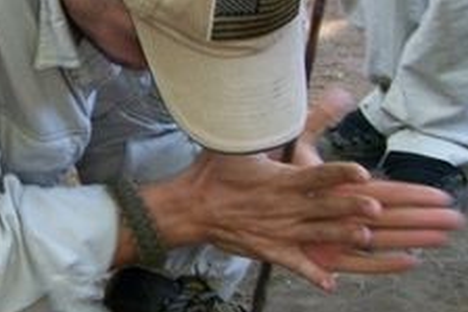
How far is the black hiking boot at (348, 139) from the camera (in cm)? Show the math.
Edges: (334, 124), (375, 170)
Physical span ≈ 17.7 cm
Apparent span = sqrt((375 - 334)^2 + (170 - 124)^2) = 62 px
Focal length ≈ 1300 px
Distance from the camera = focal length * physical span / apparent span = 1300 * 17.7 / 62 = 371.1 cm
